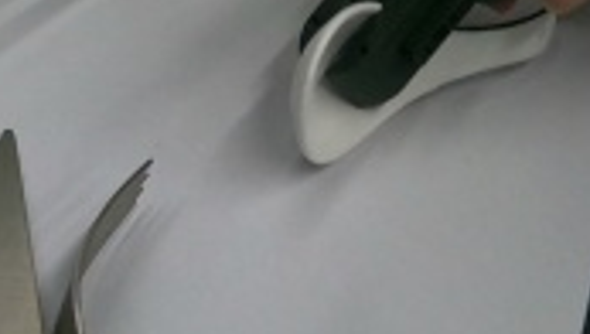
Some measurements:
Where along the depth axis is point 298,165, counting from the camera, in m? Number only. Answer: 0.219
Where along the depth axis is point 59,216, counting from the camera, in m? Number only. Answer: 0.184
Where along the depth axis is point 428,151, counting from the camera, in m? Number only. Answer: 0.238
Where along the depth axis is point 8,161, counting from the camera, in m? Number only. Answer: 0.191
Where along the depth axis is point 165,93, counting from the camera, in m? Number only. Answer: 0.229
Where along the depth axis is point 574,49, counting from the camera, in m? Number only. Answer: 0.300
